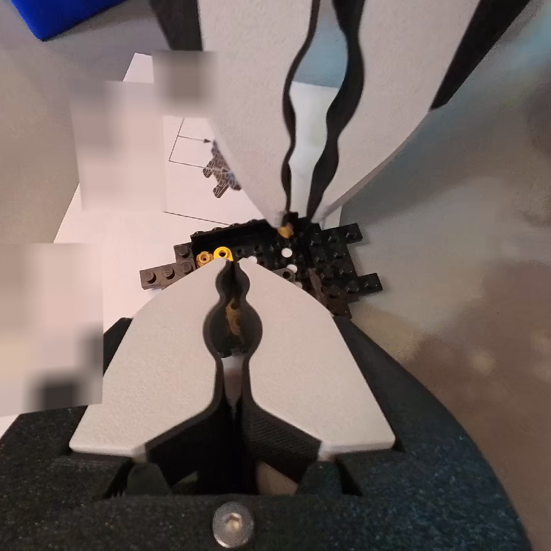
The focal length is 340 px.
(1) how far the spot at pixel <287, 462> from the spot at pixel <421, 256>
Report lengths in meters. Tell me briefly.
Solution: It comes to 0.125 meters.
(2) How far away does the spot at pixel <147, 276> sit from the point where this was shot? Report lengths in meters. Tell me briefly.
Solution: About 0.142 meters.
(3) Check which of the spot at pixel <92, 456> and the spot at pixel <442, 257> is farther from the camera. Tell me briefly.
Solution: The spot at pixel <442, 257> is the more distant one.
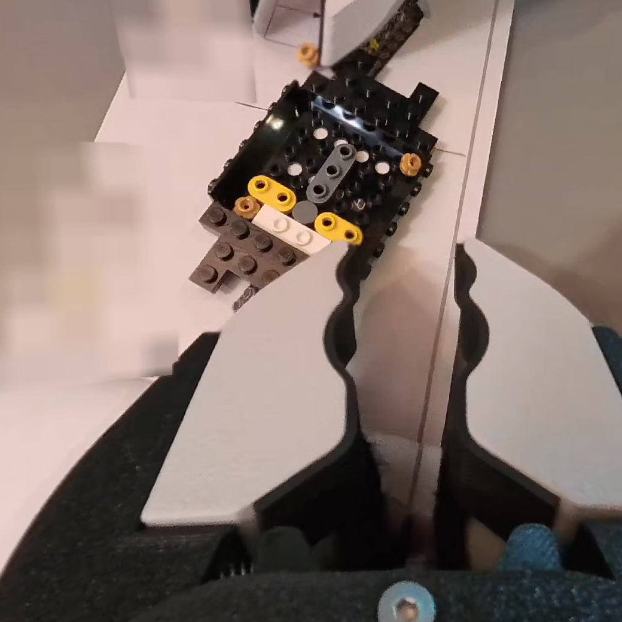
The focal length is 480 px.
(4) how far the spot at pixel <289, 331> from the spot at pixel <305, 43>
Report lengths in meters. Tell me briefly.
Solution: It comes to 0.127 meters.
(5) How far away does the spot at pixel <402, 147> sit from the point where this was shot? Report lengths in meters. Tell me briefly.
Solution: About 0.155 meters.
(6) Check which of the spot at pixel <316, 107> and the spot at pixel <289, 331> is farther from the camera. Tell me briefly.
Solution: The spot at pixel <316, 107> is the more distant one.
